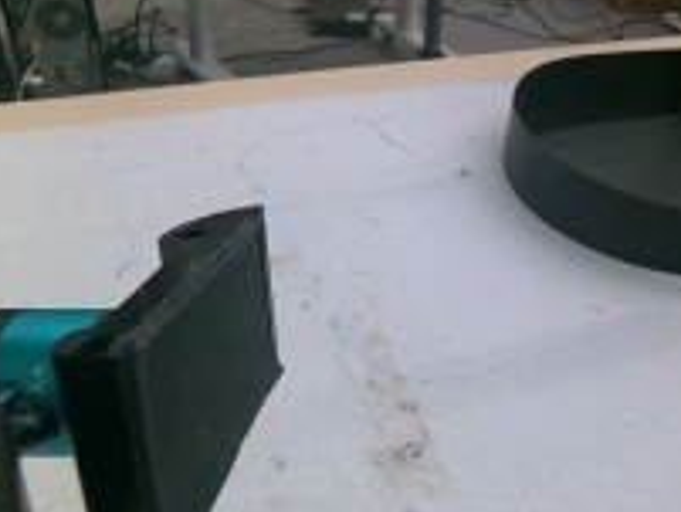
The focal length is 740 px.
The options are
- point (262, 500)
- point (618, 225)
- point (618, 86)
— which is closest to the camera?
point (262, 500)

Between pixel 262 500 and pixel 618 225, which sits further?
pixel 618 225

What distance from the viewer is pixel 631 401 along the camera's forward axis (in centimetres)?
22.5

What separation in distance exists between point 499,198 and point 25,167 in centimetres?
20.1

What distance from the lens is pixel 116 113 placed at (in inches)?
14.83

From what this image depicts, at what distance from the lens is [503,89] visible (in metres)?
0.41

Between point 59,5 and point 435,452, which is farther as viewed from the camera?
point 59,5

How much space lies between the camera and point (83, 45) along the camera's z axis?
1.56m

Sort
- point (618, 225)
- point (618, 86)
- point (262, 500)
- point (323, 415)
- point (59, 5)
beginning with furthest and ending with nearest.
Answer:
point (59, 5) → point (618, 86) → point (618, 225) → point (323, 415) → point (262, 500)

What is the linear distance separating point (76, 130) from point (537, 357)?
9.44 inches

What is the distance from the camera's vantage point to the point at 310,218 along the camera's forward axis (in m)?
0.31

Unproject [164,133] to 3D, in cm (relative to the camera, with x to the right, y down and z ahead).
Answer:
(-7.9, -5.7, 36.1)

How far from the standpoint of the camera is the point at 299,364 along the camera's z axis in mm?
241

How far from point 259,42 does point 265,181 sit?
1.88 meters

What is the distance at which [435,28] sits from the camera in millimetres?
1263

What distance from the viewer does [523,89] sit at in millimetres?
345

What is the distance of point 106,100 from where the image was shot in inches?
15.34

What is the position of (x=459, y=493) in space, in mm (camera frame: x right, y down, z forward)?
(33, 65, 201)

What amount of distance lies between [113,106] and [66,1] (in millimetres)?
1264

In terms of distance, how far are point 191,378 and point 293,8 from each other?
7.865 feet

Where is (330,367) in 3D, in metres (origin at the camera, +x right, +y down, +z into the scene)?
(-0.002, 0.036, 0.240)

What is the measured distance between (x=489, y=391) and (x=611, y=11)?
2.66 m

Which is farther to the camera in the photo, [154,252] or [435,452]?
[154,252]
